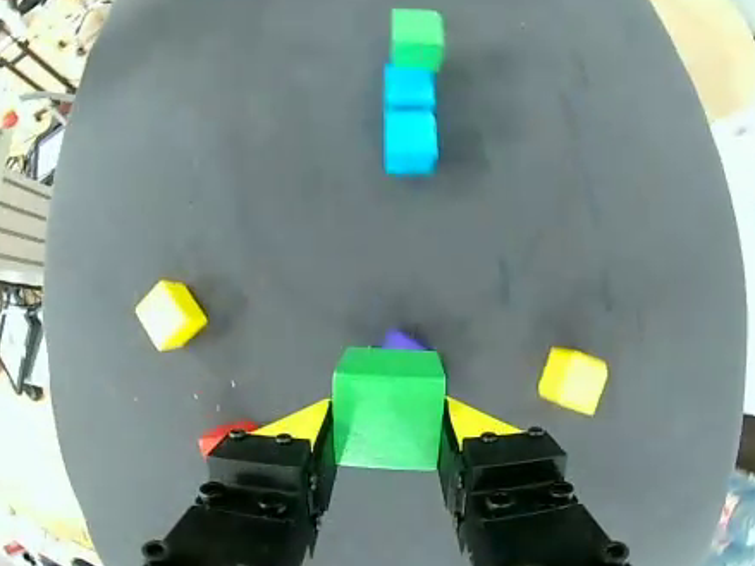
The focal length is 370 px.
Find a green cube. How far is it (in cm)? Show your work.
Position in the image: (391, 410)
Edges: (330, 405), (442, 411)
Span in pixels = √((442 - 330)² + (411 - 405)²) = 112 px
Actual span ≈ 3.1 cm
Depth = focal length × actual span / span in pixels = 370 × 3.1 / 112 = 10.2 cm
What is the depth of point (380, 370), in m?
0.10
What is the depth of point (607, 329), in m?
0.23
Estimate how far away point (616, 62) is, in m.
0.26
